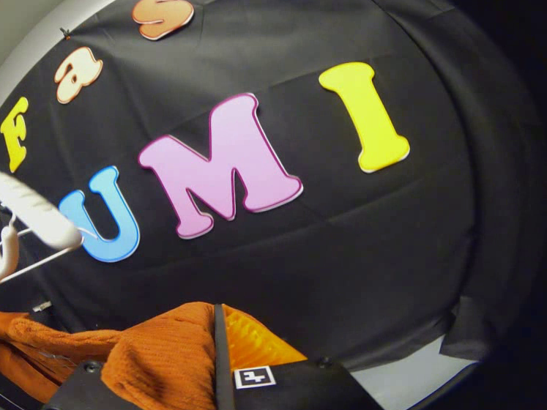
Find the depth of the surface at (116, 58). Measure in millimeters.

454

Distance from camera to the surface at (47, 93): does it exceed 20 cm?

Yes

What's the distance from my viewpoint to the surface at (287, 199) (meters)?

0.524

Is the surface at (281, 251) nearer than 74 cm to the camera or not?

Yes

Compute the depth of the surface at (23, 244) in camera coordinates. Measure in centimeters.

56.8

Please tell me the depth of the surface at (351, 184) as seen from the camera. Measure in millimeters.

512

